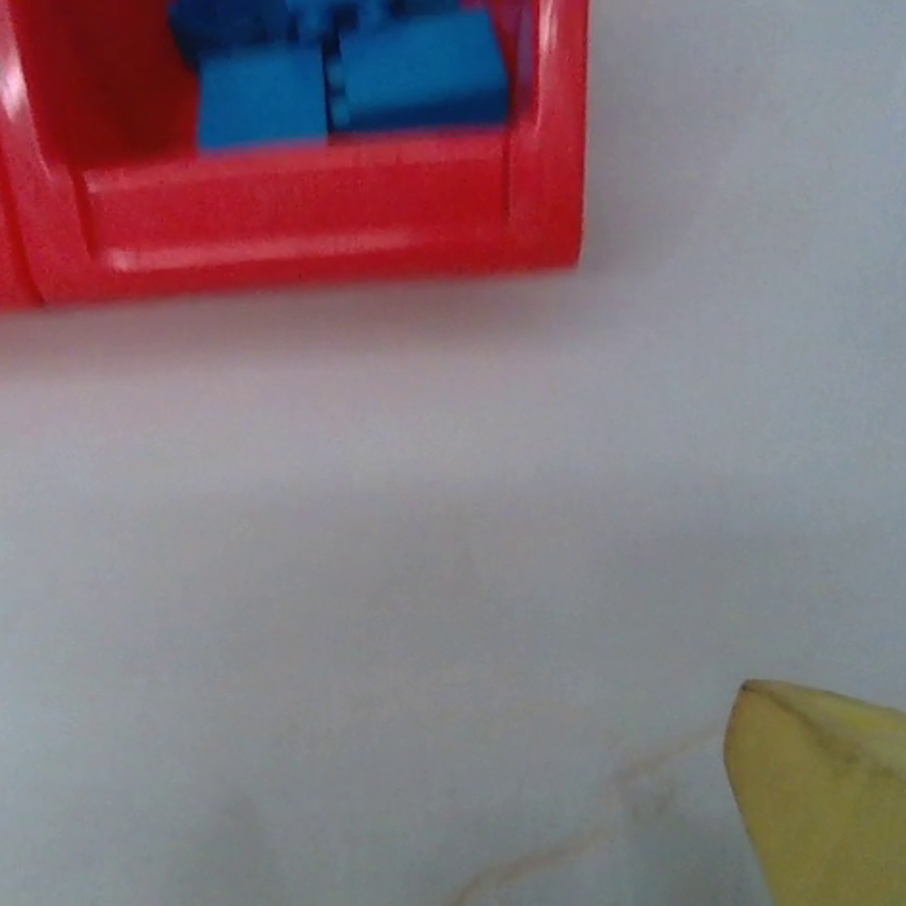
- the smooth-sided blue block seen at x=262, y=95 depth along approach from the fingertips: 137mm
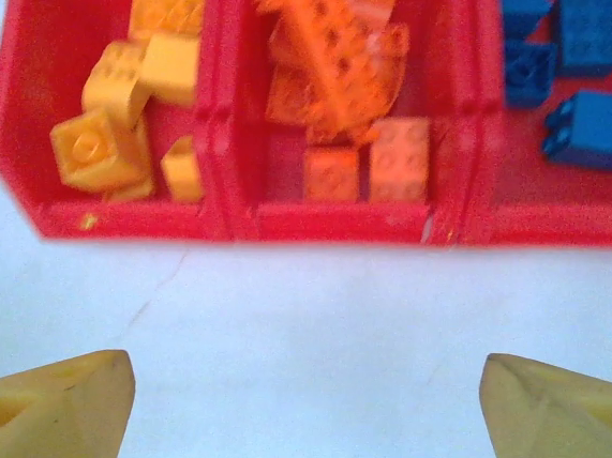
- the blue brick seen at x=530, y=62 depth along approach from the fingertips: 192mm
